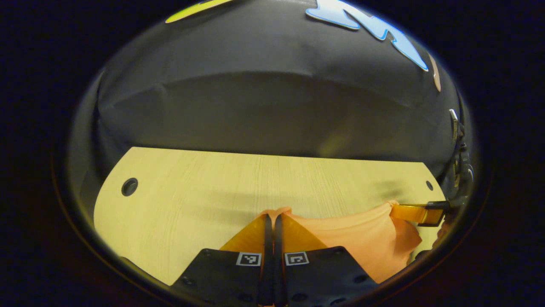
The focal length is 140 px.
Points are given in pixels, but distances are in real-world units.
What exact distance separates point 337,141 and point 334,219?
8.15 inches

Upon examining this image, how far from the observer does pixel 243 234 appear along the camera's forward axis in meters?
0.096

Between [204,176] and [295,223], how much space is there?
0.678 feet

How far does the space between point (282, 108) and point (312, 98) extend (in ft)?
0.210

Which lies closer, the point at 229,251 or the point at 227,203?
the point at 229,251

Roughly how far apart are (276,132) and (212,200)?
198 mm

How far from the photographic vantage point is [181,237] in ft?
0.439

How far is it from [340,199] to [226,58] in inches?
14.72

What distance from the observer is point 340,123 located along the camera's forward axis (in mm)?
273

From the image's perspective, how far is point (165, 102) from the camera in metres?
0.220

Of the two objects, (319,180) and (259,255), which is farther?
(319,180)

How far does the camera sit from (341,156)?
0.333 meters

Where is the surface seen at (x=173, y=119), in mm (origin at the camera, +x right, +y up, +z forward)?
(-233, 99, 249)

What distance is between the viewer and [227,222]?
0.174 meters

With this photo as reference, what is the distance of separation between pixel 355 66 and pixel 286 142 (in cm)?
26.0

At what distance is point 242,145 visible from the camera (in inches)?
11.93

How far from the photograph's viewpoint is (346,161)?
1.066 ft

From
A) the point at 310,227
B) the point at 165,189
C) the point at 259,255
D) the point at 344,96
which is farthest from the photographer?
the point at 344,96

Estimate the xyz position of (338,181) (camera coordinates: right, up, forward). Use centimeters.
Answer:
(14.3, -6.3, 26.5)

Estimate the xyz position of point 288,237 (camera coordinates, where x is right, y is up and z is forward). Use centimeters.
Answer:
(1.2, -7.4, 9.1)

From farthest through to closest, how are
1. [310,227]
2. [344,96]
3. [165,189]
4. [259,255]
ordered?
1. [344,96]
2. [165,189]
3. [310,227]
4. [259,255]

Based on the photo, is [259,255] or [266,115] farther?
[266,115]

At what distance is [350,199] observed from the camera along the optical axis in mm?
225
